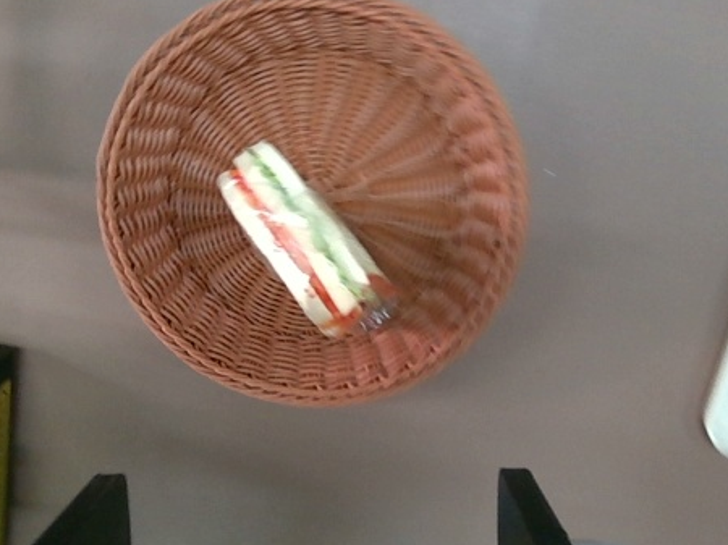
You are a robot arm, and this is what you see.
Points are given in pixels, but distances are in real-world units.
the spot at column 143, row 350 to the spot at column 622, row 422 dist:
40.2 cm
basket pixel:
column 182, row 128
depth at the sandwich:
39.5 cm
